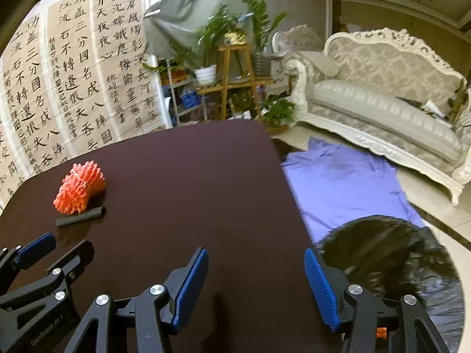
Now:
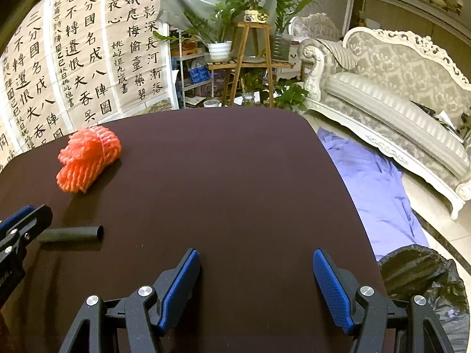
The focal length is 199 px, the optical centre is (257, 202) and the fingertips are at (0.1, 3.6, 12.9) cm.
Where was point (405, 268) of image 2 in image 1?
[375, 241]
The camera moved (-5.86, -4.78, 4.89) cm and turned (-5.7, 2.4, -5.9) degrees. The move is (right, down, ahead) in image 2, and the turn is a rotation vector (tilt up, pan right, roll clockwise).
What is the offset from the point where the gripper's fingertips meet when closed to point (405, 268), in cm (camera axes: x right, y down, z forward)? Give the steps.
Same point in image 1: (375, 241)
Lens distortion: too large to triangulate
Depth by eye ≈ 22.6 cm
Right of the camera ≈ 22.4 cm
Down from the camera ≈ 10.0 cm
From the fingertips = (right, down, depth) − fingertips = (22.4, 10.0, 22.6) − (0.1, 3.6, 12.9) = (22.3, 6.4, 9.7) cm
Would the fingertips close on that exact spot? no
